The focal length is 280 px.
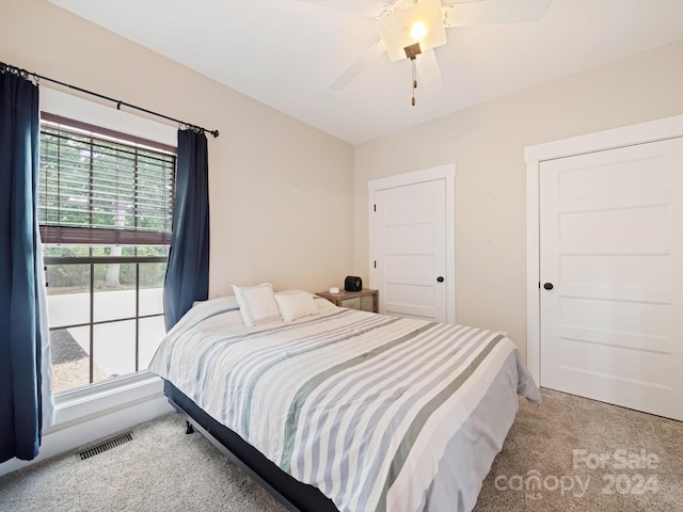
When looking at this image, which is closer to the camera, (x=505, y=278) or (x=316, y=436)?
(x=316, y=436)

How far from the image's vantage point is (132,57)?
2.09 metres

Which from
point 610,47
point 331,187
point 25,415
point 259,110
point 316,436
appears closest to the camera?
point 316,436

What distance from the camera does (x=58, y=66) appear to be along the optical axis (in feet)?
5.90

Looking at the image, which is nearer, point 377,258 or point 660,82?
point 660,82

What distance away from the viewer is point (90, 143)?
6.41 ft

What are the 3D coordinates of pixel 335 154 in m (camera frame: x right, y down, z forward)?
(-0.08, -1.35, 3.78)

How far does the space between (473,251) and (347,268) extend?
1618 mm

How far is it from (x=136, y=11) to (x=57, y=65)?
60 cm

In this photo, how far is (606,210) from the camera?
7.74ft

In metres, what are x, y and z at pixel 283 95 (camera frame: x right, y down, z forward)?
(-0.57, -1.57, 2.78)

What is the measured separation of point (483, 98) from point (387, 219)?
161 cm

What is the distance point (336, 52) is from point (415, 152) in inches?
62.5

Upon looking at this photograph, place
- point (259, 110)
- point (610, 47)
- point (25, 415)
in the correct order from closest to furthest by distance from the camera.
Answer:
point (25, 415) → point (610, 47) → point (259, 110)

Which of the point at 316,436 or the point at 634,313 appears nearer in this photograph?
the point at 316,436

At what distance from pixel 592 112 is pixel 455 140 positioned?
113 cm

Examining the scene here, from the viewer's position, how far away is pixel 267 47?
2137 mm

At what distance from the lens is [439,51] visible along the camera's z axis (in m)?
2.15

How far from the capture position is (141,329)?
226 cm

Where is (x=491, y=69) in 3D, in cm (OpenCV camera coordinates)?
(126, -156, 239)

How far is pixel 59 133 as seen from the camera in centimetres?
184

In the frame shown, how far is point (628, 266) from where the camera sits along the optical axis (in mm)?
2293

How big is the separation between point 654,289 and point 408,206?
2.24 metres
